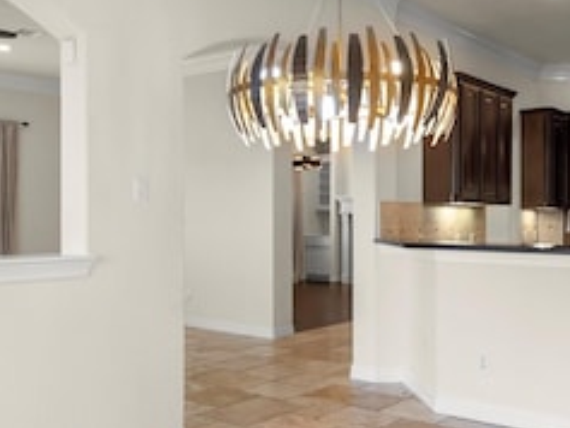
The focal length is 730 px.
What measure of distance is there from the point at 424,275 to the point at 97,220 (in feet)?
8.33

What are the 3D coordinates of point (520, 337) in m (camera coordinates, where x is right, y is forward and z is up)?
(1.45, 4.55, -0.76)

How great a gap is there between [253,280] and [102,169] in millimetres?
4127

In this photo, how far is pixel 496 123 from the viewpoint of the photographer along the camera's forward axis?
7.24 meters

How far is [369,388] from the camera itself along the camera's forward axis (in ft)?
18.0

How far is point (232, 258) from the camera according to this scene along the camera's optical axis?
7.74 metres

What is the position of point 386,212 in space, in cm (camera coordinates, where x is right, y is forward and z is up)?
(81, 588, 1)

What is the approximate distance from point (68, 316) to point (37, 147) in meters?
6.39

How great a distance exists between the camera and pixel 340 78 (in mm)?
2399

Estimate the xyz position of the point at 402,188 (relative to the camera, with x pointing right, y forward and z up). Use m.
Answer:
(0.98, 6.09, 0.21)

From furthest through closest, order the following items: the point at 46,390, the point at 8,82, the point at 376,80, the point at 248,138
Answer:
1. the point at 8,82
2. the point at 46,390
3. the point at 248,138
4. the point at 376,80

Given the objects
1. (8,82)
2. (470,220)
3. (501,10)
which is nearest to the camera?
(501,10)

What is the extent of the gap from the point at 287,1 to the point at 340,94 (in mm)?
2557

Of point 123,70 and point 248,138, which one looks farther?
point 123,70

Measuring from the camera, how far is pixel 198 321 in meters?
8.09

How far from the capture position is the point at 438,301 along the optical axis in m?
4.93

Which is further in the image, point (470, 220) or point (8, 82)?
point (8, 82)

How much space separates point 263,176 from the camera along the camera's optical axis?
7.51 meters

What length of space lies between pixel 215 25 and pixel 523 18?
344cm

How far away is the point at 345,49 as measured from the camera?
243 cm

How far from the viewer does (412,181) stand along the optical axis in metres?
6.22

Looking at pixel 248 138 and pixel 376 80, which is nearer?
pixel 376 80

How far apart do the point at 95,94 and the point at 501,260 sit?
8.82 feet
